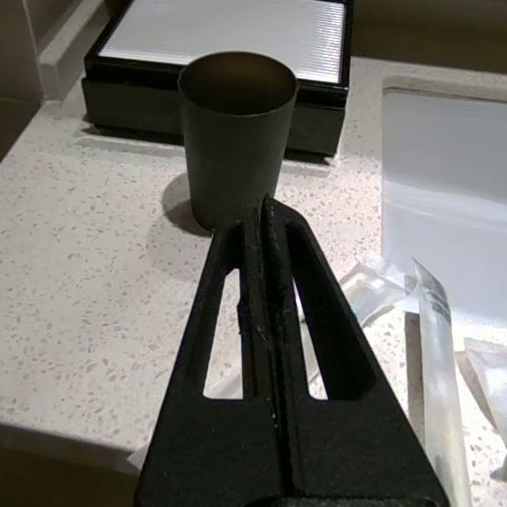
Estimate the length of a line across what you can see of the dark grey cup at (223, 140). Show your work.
Real size ≈ 6.8 cm
Edge pixels: (184, 145), (289, 134)
Size in pixels = sqrt((289 - 184)^2 + (145 - 134)^2) = 106 px
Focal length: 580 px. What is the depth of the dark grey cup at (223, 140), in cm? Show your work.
Depth = focal length * real size / size in pixels = 580 * 6.8 / 106 = 37.2 cm
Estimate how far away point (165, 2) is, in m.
0.534
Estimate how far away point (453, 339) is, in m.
0.348
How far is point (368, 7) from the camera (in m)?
0.645
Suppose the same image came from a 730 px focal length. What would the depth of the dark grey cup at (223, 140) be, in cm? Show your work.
Depth = focal length * real size / size in pixels = 730 * 6.8 / 106 = 46.8 cm
